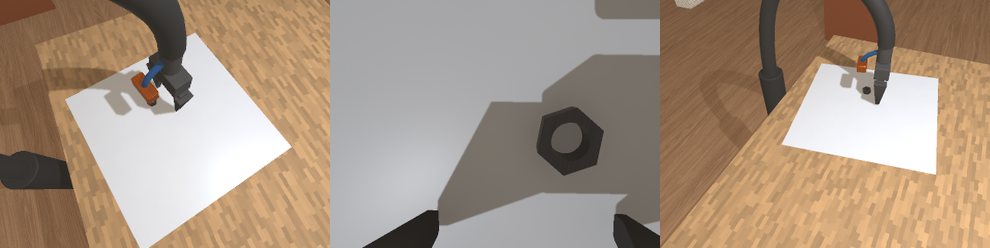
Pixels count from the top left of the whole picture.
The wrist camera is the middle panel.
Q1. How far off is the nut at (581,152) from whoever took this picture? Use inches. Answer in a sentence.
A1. Along the camera's viewing axis, the nut at (581,152) is 4.0 in out.

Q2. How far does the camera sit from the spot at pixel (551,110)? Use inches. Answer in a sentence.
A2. Seen from the camera, the spot at pixel (551,110) lies at a depth of 4.3 in.

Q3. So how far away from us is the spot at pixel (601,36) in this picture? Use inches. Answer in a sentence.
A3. In camera coordinates, the spot at pixel (601,36) has a depth of 4.0 in.

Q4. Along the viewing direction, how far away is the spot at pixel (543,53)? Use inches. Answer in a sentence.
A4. In this image, the depth of the spot at pixel (543,53) is roughly 4.2 in.

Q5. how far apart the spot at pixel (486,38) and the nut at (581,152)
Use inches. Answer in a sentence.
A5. The nut at (581,152) lies at a distance from the spot at pixel (486,38) of about 2.7 in.

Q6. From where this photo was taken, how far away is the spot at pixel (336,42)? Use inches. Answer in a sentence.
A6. The distance between the lens and the spot at pixel (336,42) is 4.7 in.

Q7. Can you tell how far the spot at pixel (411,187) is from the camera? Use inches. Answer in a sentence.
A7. Measured from the camera, the spot at pixel (411,187) is 4.9 in away.

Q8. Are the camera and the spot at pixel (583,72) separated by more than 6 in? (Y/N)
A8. N

